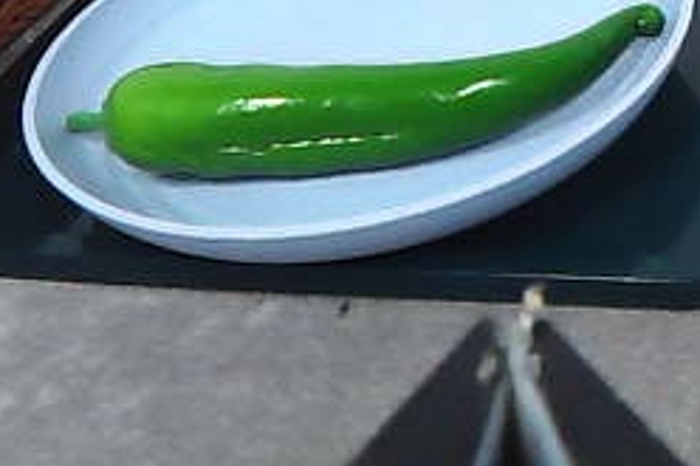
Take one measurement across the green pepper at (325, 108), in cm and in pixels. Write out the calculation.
Actual span ≈ 13.7 cm
Edges: (107, 135), (600, 74)
Span in pixels = sqrt((600 - 107)^2 + (135 - 74)^2) = 497 px
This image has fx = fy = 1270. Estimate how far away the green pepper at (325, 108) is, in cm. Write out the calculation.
Depth = focal length * actual span / span in pixels = 1270 * 13.7 / 497 = 35.0 cm
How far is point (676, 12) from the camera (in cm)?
35.8
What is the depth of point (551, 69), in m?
0.349
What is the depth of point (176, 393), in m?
0.306
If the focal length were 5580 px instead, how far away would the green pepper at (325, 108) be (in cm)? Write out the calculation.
Depth = focal length * actual span / span in pixels = 5580 * 13.7 / 497 = 153.8 cm
